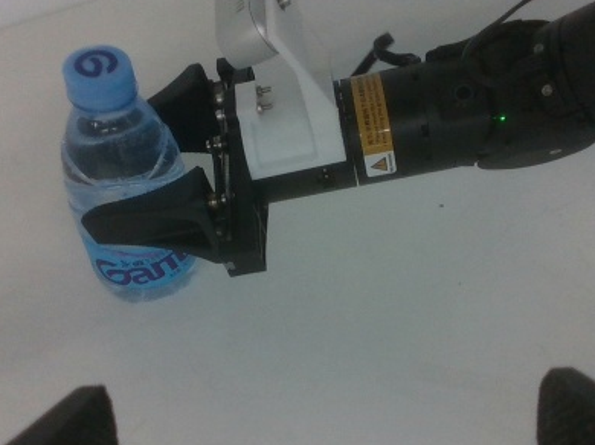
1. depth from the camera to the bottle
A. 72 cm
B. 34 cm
B
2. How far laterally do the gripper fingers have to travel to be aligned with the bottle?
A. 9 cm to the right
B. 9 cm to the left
B
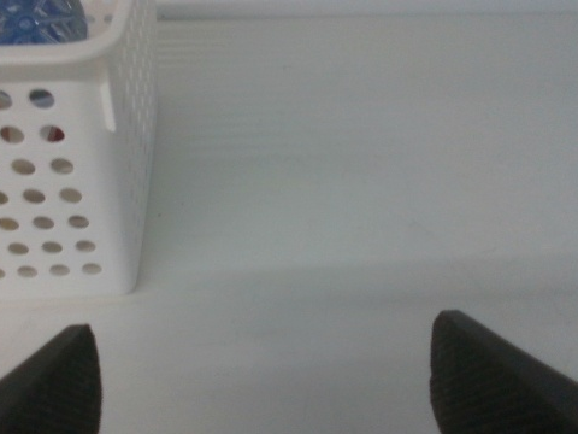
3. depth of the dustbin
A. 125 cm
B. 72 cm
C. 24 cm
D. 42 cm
C
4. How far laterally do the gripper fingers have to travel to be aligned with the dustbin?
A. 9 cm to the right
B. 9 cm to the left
B
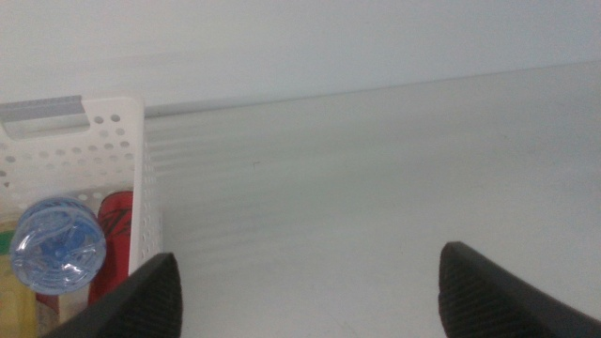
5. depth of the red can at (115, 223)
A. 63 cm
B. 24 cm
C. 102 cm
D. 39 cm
D
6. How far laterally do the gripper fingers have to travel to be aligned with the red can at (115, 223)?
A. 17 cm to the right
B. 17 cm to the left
B
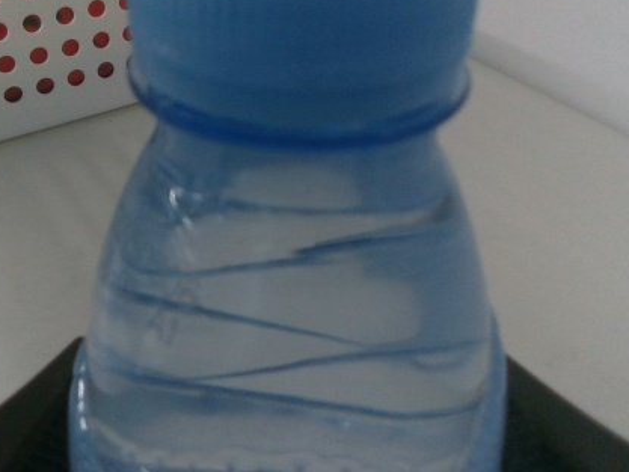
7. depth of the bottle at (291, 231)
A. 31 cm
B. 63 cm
A
